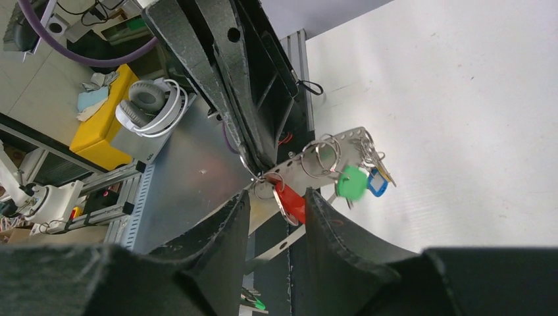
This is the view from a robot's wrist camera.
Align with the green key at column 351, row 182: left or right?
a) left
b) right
b
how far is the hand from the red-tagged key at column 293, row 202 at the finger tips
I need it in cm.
1.2 cm
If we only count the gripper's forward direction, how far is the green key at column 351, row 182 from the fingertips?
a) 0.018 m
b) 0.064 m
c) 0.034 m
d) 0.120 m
a
